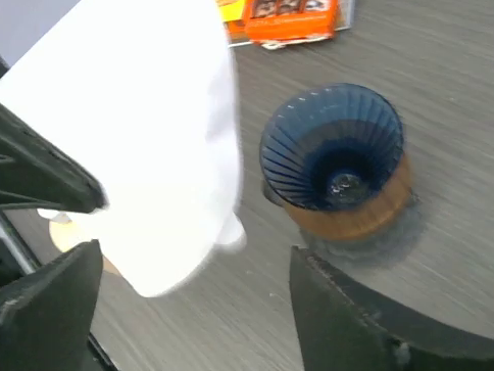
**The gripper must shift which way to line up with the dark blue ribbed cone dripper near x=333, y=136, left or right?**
To reach the dark blue ribbed cone dripper near x=333, y=136, the hand has to go right.

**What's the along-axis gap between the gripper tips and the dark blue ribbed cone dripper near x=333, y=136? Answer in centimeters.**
Measured along the approach axis, the fingertips are short of the dark blue ribbed cone dripper near x=333, y=136 by 17.8 centimeters.

